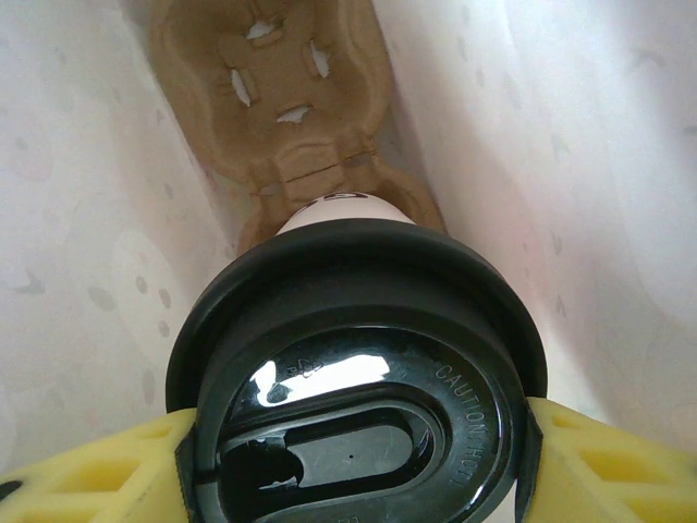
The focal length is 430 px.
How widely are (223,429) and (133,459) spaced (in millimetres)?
15

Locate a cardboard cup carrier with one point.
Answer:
(278, 99)

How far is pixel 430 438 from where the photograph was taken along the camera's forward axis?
84 mm

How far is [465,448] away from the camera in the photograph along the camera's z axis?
0.277 feet

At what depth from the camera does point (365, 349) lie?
0.077 meters

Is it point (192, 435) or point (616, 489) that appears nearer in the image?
point (616, 489)

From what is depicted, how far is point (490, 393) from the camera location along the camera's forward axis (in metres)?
0.081

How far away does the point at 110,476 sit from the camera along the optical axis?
0.070 m

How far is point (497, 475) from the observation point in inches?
3.38

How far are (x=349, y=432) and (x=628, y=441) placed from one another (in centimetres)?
4.9

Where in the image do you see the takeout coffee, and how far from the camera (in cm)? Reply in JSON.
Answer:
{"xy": [354, 327], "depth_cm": 7.4}

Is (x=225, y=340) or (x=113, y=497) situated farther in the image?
(x=225, y=340)

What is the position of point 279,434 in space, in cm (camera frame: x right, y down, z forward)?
(-1.4, 3.3, 8.0)

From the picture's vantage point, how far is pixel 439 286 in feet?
0.278

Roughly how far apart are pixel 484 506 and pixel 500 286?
0.152 ft

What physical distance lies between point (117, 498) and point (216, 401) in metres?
0.021

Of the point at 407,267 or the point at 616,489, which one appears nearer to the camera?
the point at 616,489

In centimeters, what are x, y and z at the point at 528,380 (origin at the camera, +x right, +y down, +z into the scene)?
(4.1, 2.8, 9.8)

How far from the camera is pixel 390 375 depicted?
0.079 metres
